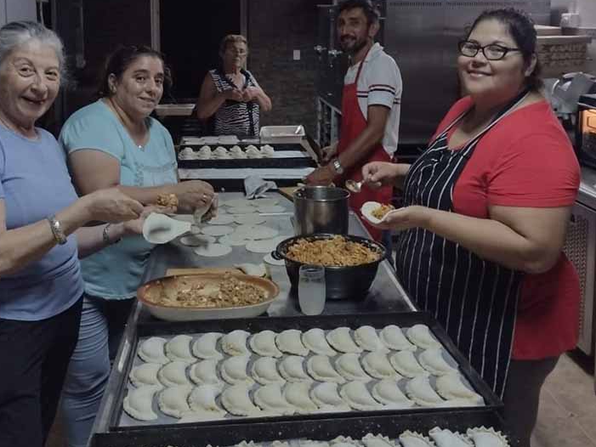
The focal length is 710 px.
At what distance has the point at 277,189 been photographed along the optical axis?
3.61m

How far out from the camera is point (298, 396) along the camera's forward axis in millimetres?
1554

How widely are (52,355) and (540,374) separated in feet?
4.49

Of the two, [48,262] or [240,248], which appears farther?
[240,248]

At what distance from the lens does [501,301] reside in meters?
1.92

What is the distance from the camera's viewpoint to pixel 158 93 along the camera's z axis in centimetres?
254

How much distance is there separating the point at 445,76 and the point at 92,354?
3.66m

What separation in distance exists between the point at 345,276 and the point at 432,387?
51 cm

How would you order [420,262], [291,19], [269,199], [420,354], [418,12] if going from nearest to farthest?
[420,354] < [420,262] < [269,199] < [418,12] < [291,19]

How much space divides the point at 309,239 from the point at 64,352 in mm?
830

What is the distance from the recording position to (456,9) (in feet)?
16.7

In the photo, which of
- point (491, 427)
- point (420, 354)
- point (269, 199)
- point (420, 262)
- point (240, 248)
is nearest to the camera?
point (491, 427)

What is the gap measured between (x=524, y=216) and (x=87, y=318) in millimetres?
1461

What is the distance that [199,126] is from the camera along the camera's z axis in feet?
18.9

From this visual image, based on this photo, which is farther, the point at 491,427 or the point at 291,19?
the point at 291,19

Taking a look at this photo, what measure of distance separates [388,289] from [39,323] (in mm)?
1010

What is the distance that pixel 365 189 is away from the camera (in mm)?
3709

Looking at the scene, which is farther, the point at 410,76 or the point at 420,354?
the point at 410,76

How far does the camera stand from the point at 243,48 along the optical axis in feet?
16.2

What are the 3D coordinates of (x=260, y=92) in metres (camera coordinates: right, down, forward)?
(-0.26, -0.92, 4.98)

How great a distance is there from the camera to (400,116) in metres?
5.23

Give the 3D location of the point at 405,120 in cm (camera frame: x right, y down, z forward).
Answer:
(78, -75, 524)

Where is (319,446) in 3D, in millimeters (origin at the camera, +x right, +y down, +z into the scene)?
(40, 424, 1357)
